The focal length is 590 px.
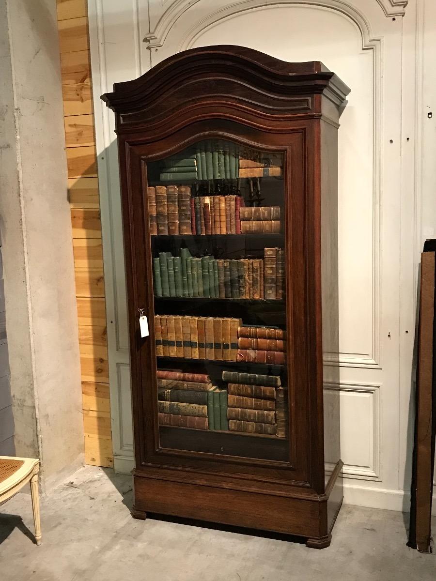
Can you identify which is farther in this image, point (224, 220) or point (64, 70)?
point (64, 70)

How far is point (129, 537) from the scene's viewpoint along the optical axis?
8.75ft

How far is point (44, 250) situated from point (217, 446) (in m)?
1.37

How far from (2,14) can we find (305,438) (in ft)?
8.02

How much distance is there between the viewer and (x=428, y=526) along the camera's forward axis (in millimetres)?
2488

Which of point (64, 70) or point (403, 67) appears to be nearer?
point (403, 67)

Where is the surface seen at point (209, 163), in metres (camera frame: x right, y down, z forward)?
(-0.04, -0.54, 2.51)

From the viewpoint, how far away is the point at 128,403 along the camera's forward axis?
3.29m

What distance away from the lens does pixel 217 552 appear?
2.52 m

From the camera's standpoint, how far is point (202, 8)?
9.36 feet

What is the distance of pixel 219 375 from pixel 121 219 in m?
1.03

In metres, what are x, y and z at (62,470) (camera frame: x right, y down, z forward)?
(-0.86, 1.00, 3.26)

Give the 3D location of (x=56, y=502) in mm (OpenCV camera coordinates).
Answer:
(-831, 1094, 3027)

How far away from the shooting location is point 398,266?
2.69 meters

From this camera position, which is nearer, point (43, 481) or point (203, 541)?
point (203, 541)

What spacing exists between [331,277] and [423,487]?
0.99 metres

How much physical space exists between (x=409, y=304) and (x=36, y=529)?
1961mm

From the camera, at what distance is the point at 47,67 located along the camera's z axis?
3092mm

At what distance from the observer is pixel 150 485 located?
2.78m

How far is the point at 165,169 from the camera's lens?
2572 mm

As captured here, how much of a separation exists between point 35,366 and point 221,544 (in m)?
1.29
